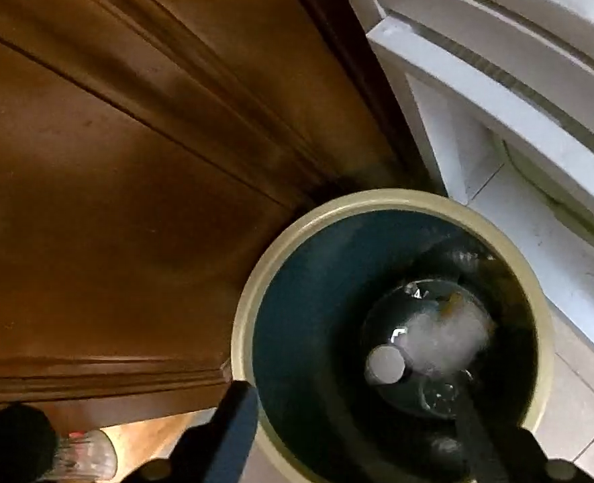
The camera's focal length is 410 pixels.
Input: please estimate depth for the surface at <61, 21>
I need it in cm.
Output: 12.7
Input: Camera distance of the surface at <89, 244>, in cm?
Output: 21.3
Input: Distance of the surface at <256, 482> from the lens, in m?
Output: 0.528
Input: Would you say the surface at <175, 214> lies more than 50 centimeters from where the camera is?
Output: no
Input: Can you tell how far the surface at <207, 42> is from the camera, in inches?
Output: 7.0
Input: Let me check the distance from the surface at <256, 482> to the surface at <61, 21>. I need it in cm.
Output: 59.3
